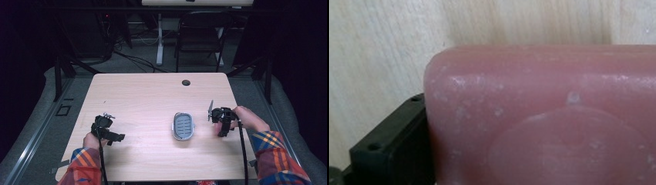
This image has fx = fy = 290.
Q: Distance from camera: which is greater, the point at (x=636, y=87) or the point at (x=535, y=24)?
A. the point at (x=535, y=24)
B. the point at (x=636, y=87)
A: A
Q: At what distance from the camera does the point at (x=414, y=77) appear?
A. 27.8 centimetres
B. 12.9 centimetres
A: B
Q: How far off is the point at (x=503, y=79) from the pink soap bar located at (x=570, y=134)?
A. 1.0 centimetres
B. 2.0 centimetres
C. 0.5 centimetres
D. 0.2 centimetres
A: B
Q: How far from the camera would you say the pink soap bar located at (x=570, y=134) is?
A. 16.1 centimetres
B. 6.7 centimetres
C. 10.4 centimetres
D. 4.3 centimetres
A: B
Q: Is the point at (x=519, y=103) farther from the camera than the point at (x=392, y=8), or is it the other way around?
A. the point at (x=392, y=8)
B. the point at (x=519, y=103)
A: A
Q: Could you estimate how far the point at (x=503, y=79) is from the camera?
A. 6.7 centimetres
B. 14.4 centimetres
C. 21.2 centimetres
D. 9.8 centimetres
A: A
Q: How far is the point at (x=410, y=109) from where the picture was taken?
A. 13.6 centimetres
B. 8.4 centimetres
C. 22.0 centimetres
D. 35.6 centimetres
A: B
